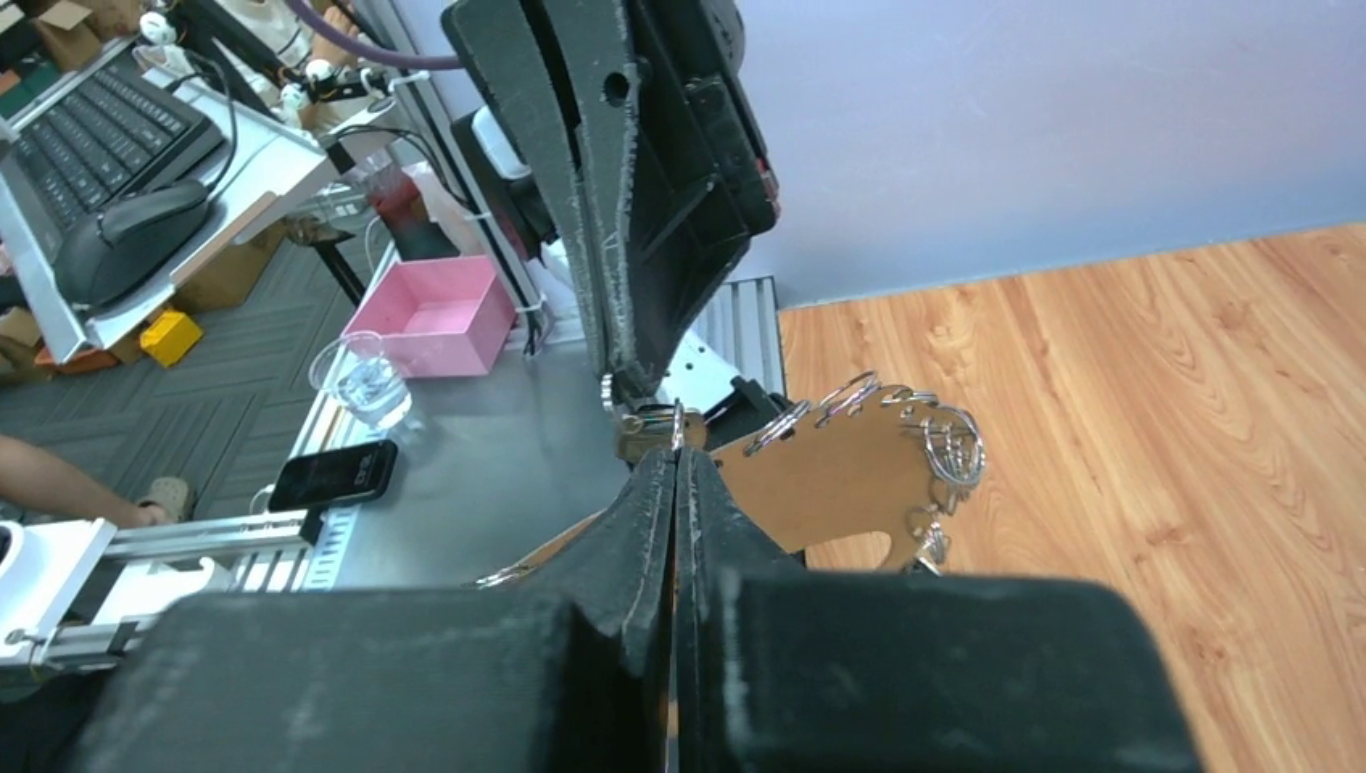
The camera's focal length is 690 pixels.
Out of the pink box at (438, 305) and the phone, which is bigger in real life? the pink box
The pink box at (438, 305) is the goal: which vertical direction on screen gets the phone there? up
